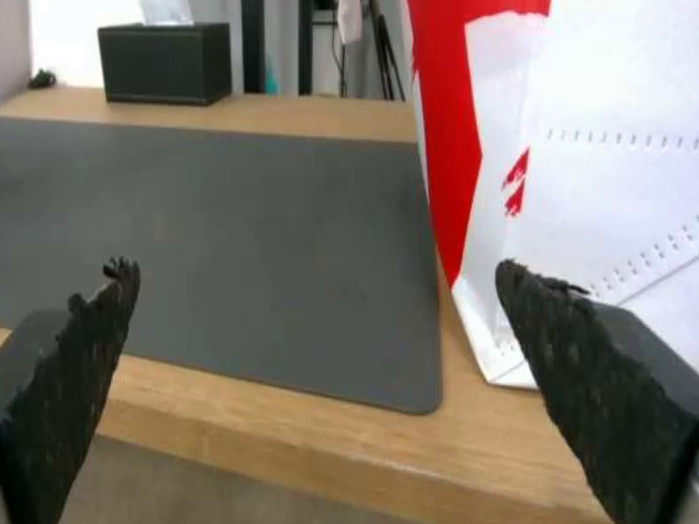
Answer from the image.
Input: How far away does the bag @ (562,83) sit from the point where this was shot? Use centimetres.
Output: Maybe 19.7 centimetres.
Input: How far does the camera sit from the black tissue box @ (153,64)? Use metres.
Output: It's 0.755 metres away.
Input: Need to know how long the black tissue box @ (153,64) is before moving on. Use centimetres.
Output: It comes to about 22.7 centimetres.
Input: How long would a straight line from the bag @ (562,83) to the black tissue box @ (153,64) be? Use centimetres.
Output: It comes to 69.5 centimetres.
